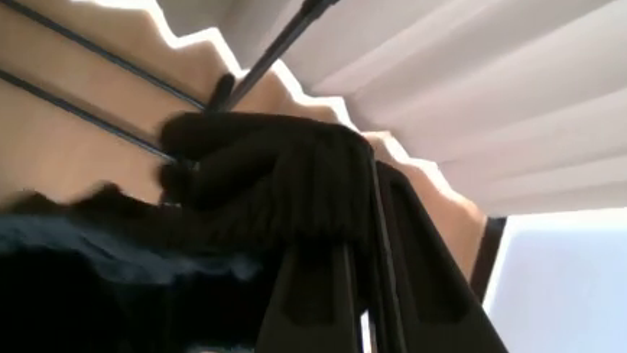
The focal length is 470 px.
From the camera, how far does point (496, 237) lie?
1596mm

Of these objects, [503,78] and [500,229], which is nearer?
[503,78]

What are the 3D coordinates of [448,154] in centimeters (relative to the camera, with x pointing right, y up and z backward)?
(39.5, 6.4, -136.6)

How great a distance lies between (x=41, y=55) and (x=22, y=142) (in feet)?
0.713

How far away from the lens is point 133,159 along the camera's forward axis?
1208 mm

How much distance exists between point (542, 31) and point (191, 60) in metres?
0.888

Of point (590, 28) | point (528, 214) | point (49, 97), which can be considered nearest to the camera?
point (590, 28)

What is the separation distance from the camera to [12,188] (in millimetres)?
1084

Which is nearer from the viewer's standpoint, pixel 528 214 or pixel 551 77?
pixel 551 77

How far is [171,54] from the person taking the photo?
50.73 inches

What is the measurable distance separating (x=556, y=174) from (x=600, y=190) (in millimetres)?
118

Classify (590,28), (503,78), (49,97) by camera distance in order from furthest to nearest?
(49,97), (503,78), (590,28)

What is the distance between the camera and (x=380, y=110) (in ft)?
4.182

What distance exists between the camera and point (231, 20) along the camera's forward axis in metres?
1.197

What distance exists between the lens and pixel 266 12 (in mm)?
1064

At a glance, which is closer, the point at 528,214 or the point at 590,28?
the point at 590,28

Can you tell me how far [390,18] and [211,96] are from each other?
589 millimetres

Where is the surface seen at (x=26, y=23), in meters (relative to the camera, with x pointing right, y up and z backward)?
(-0.688, 0.366, -1.153)

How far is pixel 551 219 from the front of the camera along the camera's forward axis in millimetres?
1428

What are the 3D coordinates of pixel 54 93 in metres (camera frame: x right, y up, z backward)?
(-0.624, 0.200, -1.153)

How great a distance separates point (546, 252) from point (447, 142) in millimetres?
467

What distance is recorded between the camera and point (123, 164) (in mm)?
1197

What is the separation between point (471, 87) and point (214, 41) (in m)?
0.723
